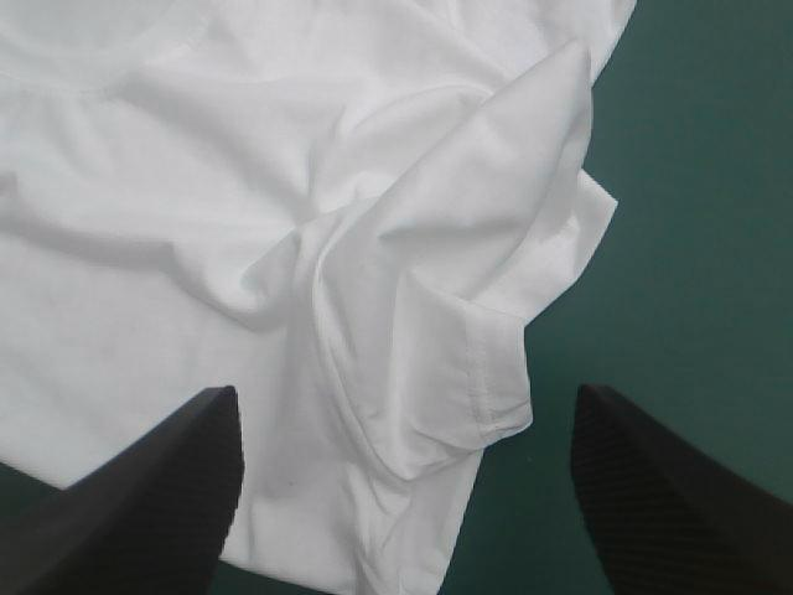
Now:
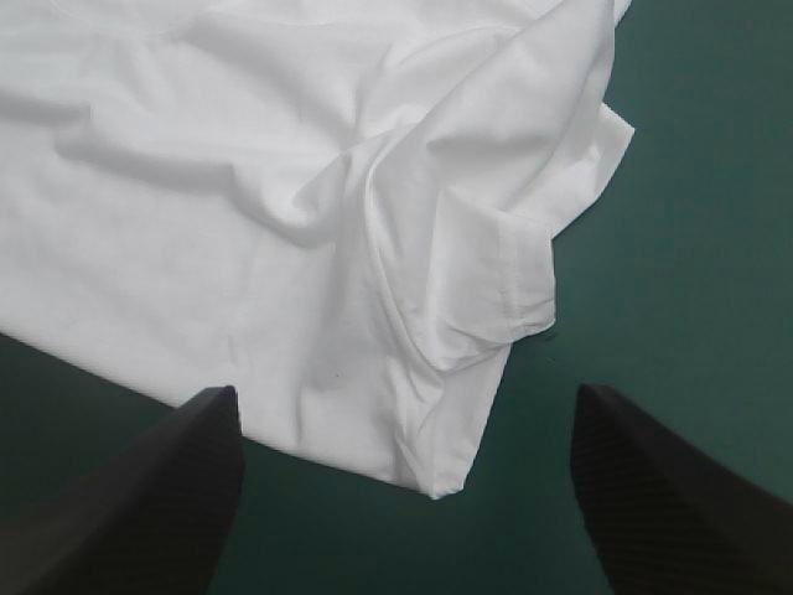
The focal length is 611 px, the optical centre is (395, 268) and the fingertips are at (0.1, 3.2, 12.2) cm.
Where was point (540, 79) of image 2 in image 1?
[507, 158]
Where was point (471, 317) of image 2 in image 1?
[438, 421]
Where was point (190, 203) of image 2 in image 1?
[129, 282]
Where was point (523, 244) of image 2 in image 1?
[493, 343]
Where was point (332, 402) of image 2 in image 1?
[287, 511]
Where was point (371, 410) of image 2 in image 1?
[330, 521]
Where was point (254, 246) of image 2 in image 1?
[200, 330]
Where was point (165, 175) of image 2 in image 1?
[100, 251]
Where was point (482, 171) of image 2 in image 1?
[446, 256]
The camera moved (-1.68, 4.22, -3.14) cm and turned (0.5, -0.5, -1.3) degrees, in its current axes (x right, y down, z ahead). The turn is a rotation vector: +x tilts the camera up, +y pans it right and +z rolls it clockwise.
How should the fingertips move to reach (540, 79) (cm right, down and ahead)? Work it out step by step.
Same point in image 1: (507, 158)
Lens distortion: small
With the camera's turn undone = (507, 158) rotated by (-0.5, 0.5, 1.3) degrees = (515, 166)
Shift in y = 166 - 79 = 87 px
Pixels from centre = 166 - 268 = -102 px
Depth = (focal length * move down - pixels from centre * move ahead) / shift = (611 * 4.22 - (-102) * (-3.14)) / 87 = (2578.42 - 320.28) / 87 = 2258.14 / 87 = 26.0 cm
Right of the camera = (x - centre x) * depth / focal length = (540 - 395) * 26.0 / 611 = 6.2 cm
Down from the camera = (y - centre y) * depth / focal length = (79 - 268) * 26.0 / 611 = -8.0 cm
From the fingertips = (right, down, depth) - fingertips = (6.2, -8.0, 26.0) - (0.1, 3.2, 12.2) = (6.1, -11.2, 13.8) cm
Is that point where the fingertips would close? no
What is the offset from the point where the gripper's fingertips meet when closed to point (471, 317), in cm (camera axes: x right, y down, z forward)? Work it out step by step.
Same point in image 1: (438, 421)
Lens distortion: small
With the camera's turn undone = (438, 421) rotated by (-0.5, 0.5, 1.3) degrees = (440, 428)
Shift in y = 428 - 317 = 111 px
Pixels from centre = 428 - 268 = 160 px
Depth = (focal length * move down - pixels from centre * move ahead) / shift = (611 * 4.22 - 160 * (-3.14)) / 111 = (2578.42 - (-502.4)) / 111 = 3080.82 / 111 = 27.8 cm
Right of the camera = (x - centre x) * depth / focal length = (471 - 395) * 27.8 / 611 = 3.5 cm
Down from the camera = (y - centre y) * depth / focal length = (317 - 268) * 27.8 / 611 = 2.2 cm
From the fingertips = (right, down, depth) - fingertips = (3.5, 2.2, 27.8) - (0.1, 3.2, 12.2) = (3.4, -1.0, 15.6) cm
Is that point where the fingertips would close? no
